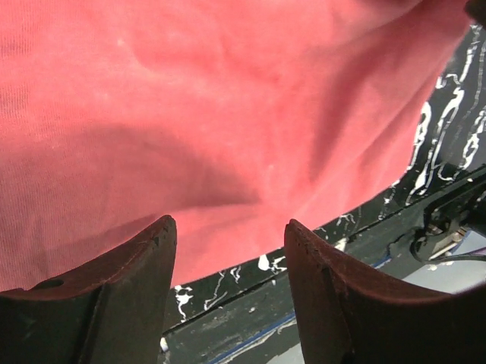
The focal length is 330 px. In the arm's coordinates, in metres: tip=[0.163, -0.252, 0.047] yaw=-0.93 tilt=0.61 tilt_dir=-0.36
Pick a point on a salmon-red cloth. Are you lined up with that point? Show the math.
Salmon-red cloth: at (219, 113)
Going straight down, the gripper lands at: (209, 203)
Error right in the image ≈ 0.007 m
Error up in the image ≈ 0.045 m
Image right, in the arm's axes = (cos(yaw), sin(yaw)) = (cos(-0.93), sin(-0.93)) = (0.598, -0.802)
Image up, in the arm's axes = (-sin(yaw), cos(yaw)) = (0.802, 0.598)
Move = error right × image right + error up × image up = 0.007 × (0.598, -0.802) + 0.045 × (0.802, 0.598) = (0.040, 0.021) m
Target = tip + move = (0.163, -0.252) + (0.040, 0.021) = (0.203, -0.231) m
Distance to move = √(0.040² + 0.021²) = 0.045 m
Lined up (within 0.02 m)? 0.045 ≥ 0.02, so no
